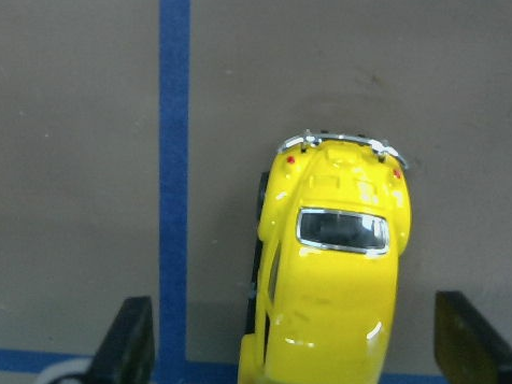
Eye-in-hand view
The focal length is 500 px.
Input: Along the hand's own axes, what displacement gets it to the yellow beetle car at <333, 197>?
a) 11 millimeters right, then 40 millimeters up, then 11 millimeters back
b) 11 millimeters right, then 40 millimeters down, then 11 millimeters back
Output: a) 11 millimeters right, then 40 millimeters up, then 11 millimeters back
